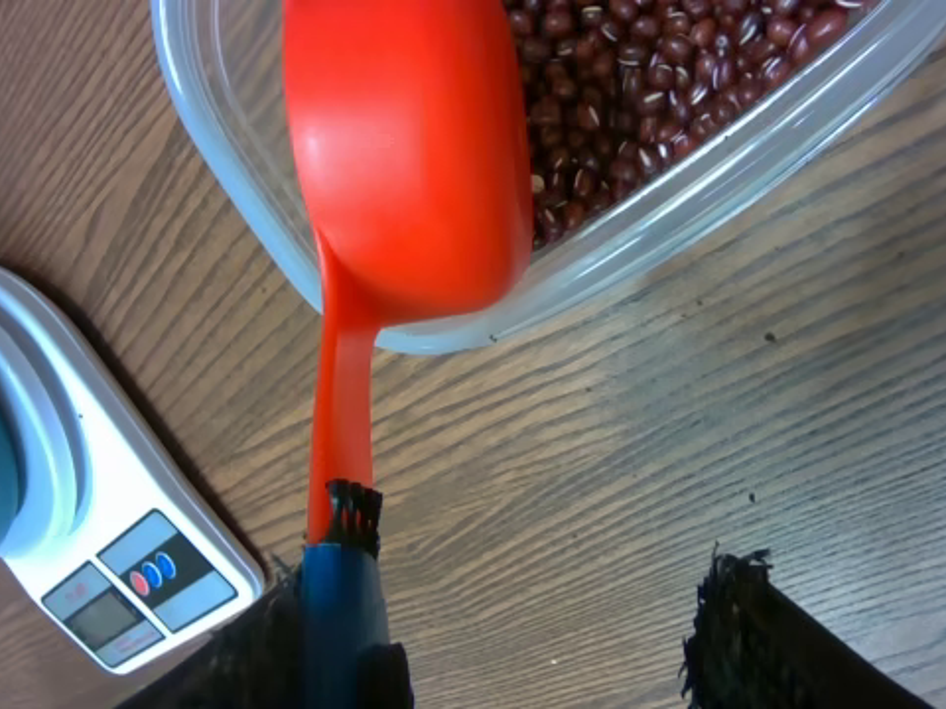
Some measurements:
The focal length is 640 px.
<question>If I'm looking through this camera, how far away is the orange scoop located at (408, 160)? Answer in inches. Leave out the unit.</question>
<answer>4</answer>
<question>How big a vertical shift, in the gripper frame, aims the gripper at the orange scoop located at (408, 160)? Answer in inches. Leave out the unit. Positive means down.</question>
<answer>-2</answer>
<question>left or right of the jaws: the orange scoop located at (408, 160)</question>
<answer>left</answer>
